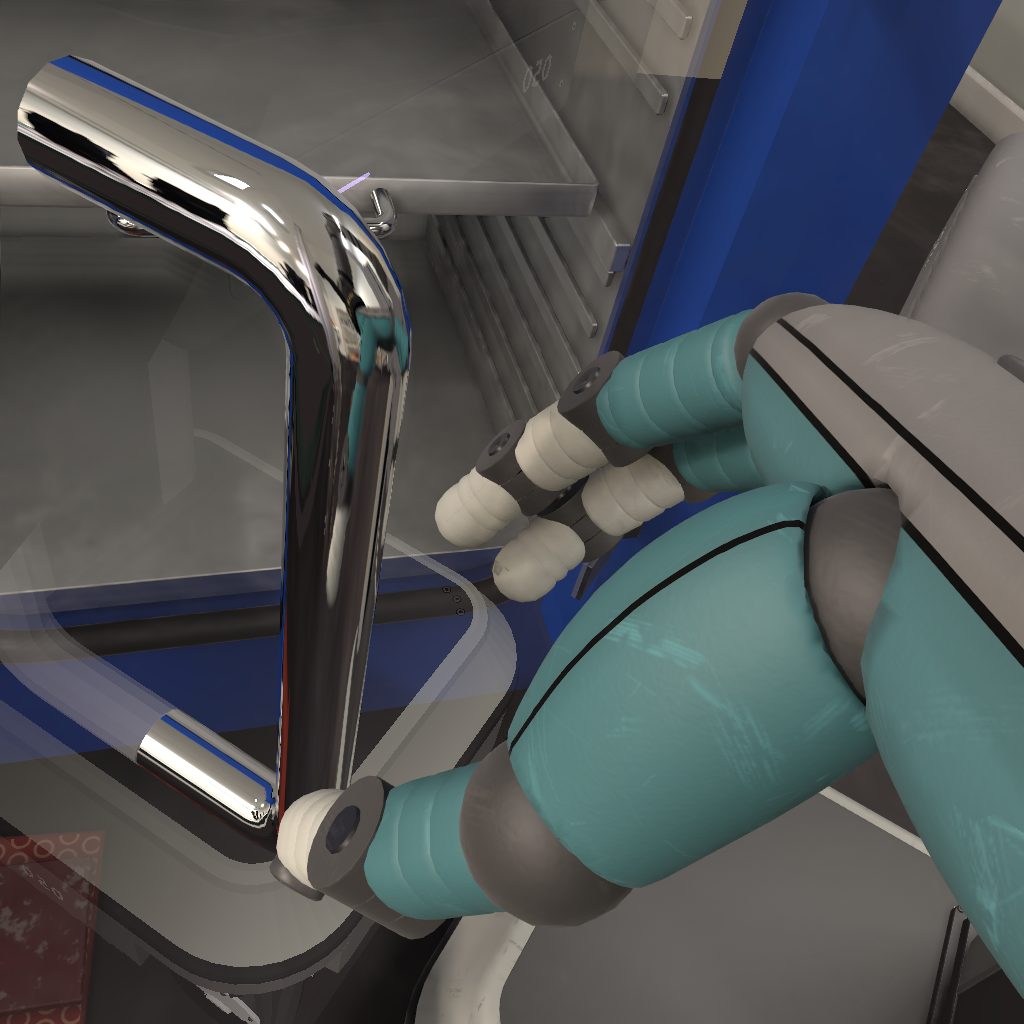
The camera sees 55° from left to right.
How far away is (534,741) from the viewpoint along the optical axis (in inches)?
3.47

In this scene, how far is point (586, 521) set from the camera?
0.568 ft

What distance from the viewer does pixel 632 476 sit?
0.167 m

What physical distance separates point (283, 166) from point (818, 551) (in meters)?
0.065

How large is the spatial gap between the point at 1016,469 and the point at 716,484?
84 mm

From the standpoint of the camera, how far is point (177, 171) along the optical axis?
0.327 ft

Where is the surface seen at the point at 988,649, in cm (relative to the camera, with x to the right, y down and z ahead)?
(3.0, 0.9, 6.2)

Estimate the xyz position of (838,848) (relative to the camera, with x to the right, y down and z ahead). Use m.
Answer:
(0.272, 0.281, 0.814)

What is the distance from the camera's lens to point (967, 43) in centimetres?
56.4

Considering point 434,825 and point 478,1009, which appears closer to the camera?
point 434,825

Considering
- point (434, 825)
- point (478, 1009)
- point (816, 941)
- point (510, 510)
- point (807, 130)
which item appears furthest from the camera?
point (816, 941)

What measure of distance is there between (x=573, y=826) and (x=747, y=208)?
0.586 metres

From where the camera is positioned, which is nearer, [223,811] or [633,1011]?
[223,811]

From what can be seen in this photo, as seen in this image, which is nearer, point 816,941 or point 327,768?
point 327,768

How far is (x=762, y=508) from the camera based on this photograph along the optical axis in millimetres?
80

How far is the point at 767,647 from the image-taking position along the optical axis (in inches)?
2.97

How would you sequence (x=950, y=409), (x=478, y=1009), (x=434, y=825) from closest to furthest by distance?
(x=950, y=409), (x=434, y=825), (x=478, y=1009)

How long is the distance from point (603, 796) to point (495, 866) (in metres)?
0.015

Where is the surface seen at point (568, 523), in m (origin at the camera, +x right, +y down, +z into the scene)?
(0.010, 0.002, 0.174)

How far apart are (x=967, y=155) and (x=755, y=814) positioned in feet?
9.257

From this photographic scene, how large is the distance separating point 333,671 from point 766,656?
0.085 m

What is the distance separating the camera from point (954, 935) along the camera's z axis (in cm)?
77.4

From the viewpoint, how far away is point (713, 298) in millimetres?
661
